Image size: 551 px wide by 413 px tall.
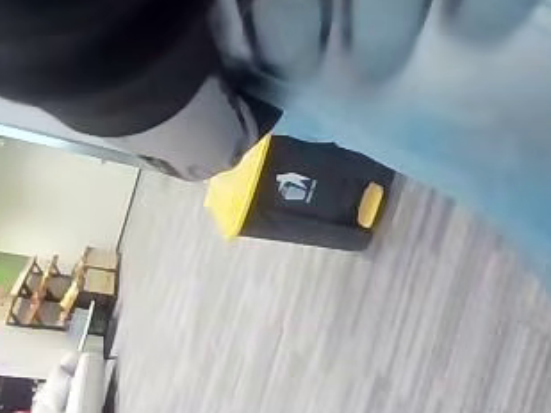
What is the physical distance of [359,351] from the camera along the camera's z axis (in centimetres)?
142.1

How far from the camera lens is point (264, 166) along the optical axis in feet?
4.361

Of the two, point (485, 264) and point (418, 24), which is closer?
point (418, 24)

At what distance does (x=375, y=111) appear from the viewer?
0.107m

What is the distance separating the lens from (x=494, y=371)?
97.5cm

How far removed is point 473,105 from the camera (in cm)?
10.3

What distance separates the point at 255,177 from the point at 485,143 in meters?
1.228

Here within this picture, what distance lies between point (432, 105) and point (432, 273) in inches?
45.81

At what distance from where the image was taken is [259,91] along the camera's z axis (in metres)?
0.102

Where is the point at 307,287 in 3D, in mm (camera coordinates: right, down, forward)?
(102, 262, 1821)

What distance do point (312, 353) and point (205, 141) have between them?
1.641m

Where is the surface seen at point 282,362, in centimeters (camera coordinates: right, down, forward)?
(2.2, 50.8, 186.3)

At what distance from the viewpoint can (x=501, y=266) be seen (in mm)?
1015

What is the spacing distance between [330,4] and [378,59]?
0.52 inches

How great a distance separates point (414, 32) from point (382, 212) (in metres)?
1.419

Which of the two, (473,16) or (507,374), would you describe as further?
(507,374)

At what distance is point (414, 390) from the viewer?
3.850 feet

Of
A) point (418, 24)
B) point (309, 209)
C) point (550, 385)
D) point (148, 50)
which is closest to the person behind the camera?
point (148, 50)

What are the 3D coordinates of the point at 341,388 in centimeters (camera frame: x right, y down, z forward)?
(16.9, 46.6, 145.8)

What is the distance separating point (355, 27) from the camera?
0.090 metres

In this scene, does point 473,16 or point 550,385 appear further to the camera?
point 550,385

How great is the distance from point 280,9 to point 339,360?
4.891ft

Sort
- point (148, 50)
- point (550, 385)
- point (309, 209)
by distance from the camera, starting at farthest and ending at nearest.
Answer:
point (309, 209) → point (550, 385) → point (148, 50)
